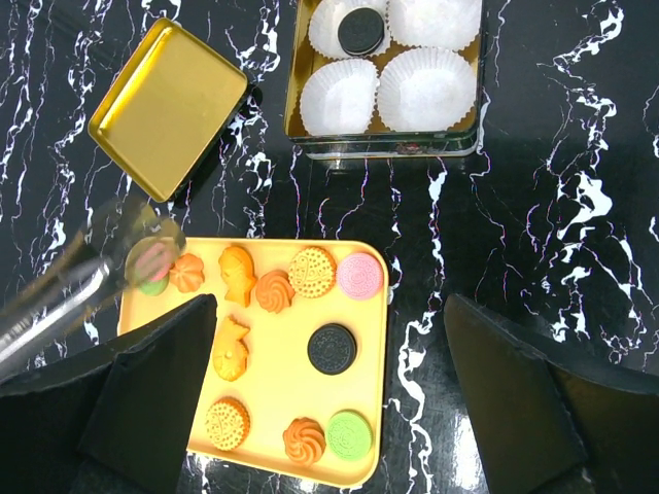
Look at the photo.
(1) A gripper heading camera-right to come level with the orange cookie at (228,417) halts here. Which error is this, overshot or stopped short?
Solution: overshot
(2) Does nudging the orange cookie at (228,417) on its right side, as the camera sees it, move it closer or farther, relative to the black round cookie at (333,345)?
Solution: farther
